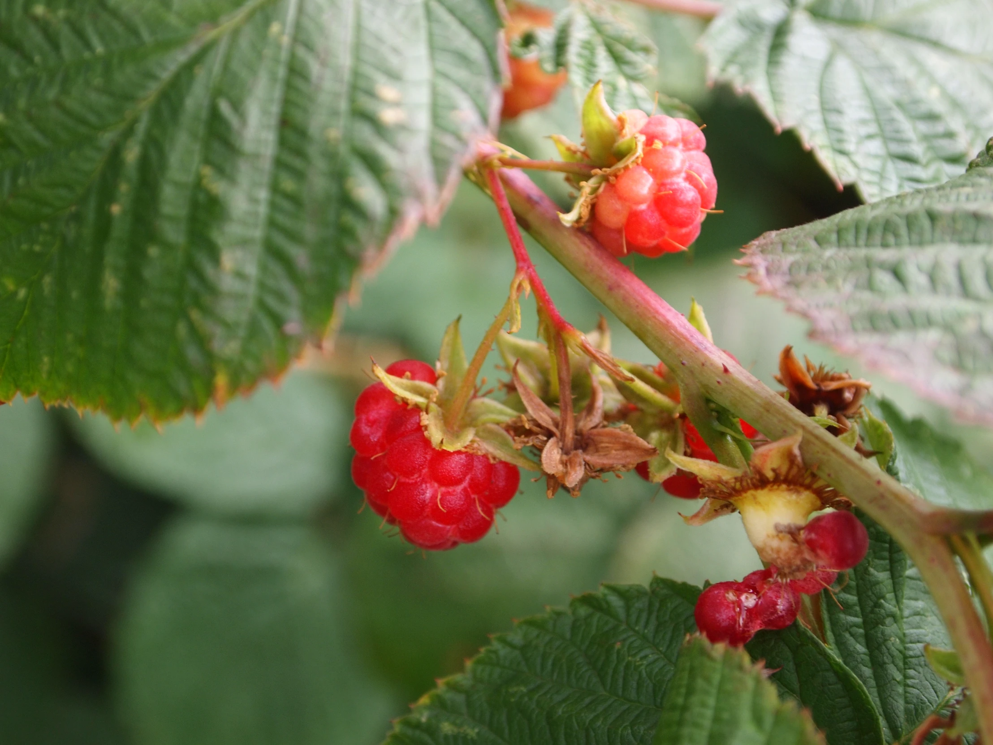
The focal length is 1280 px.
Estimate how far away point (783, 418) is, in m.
0.095
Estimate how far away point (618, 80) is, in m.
0.124
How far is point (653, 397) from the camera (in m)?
0.107
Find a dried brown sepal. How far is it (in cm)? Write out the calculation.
Position in the image: (584, 445)
Edge pixels: (511, 421), (651, 457)
Size in the image = sqrt((651 - 511)^2 + (457 - 421)^2) = 145 px
True size ≈ 1.2 cm
Depth = focal length * true size / size in the image = 1280 * 1.2 / 145 = 10.6 cm
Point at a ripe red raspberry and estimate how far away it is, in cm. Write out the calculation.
Position in the image: (422, 471)
Edge pixels: (359, 396), (481, 536)
Size in the image = sqrt((481 - 359)^2 + (536 - 396)^2) = 186 px
True size ≈ 1.6 cm
Depth = focal length * true size / size in the image = 1280 * 1.6 / 186 = 11.0 cm
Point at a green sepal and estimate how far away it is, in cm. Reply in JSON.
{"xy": [451, 364], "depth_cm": 11.5}
